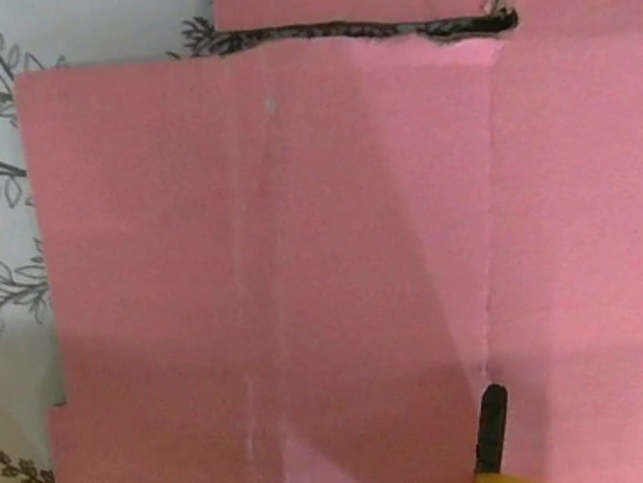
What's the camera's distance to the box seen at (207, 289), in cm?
About 7.4 centimetres
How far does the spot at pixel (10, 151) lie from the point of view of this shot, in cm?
About 7.9 centimetres
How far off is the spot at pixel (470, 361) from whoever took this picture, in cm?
About 8.7 centimetres
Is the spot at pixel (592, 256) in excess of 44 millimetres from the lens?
Yes
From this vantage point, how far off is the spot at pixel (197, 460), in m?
About 0.079 metres
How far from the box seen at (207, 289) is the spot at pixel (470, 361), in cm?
About 3.6 centimetres
